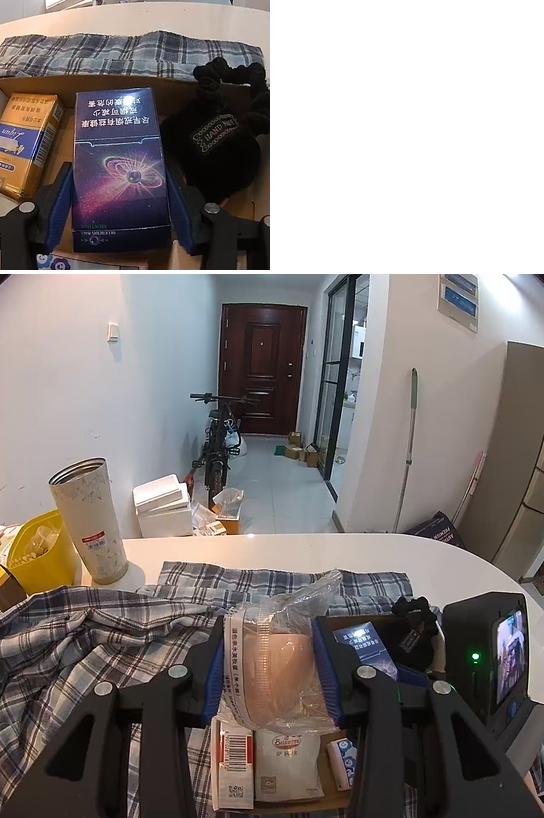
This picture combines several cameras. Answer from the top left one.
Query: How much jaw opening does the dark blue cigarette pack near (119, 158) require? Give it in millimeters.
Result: It measures about 48 millimeters.
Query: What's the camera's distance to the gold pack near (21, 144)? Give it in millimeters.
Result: It's 150 millimeters away.
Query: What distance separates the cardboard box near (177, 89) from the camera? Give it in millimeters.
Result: Roughly 137 millimeters.
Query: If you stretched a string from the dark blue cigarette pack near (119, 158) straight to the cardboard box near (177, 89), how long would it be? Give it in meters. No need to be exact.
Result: It's about 0.06 meters.
